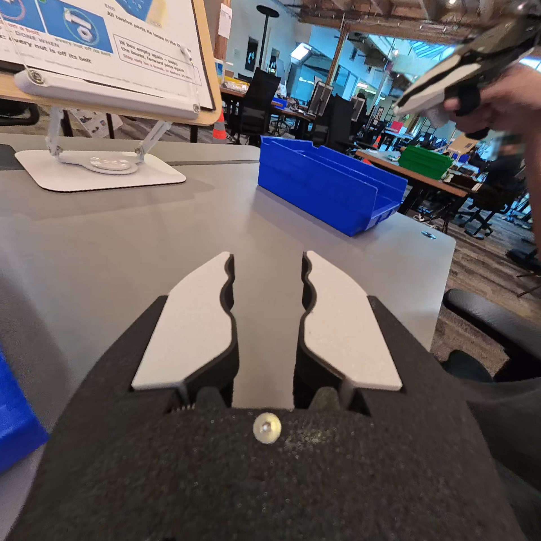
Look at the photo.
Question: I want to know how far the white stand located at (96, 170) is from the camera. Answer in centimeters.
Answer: Around 38.5 cm.

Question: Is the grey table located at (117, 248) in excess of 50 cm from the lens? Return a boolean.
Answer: false

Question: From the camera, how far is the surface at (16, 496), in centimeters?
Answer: I'd estimate 11.2 cm.

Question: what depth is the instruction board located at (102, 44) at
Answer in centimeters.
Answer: I'd estimate 28.1 cm.

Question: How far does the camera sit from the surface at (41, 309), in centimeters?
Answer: That's 18.7 cm.

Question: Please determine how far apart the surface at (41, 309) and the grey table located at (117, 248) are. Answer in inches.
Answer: approx 3.8 in

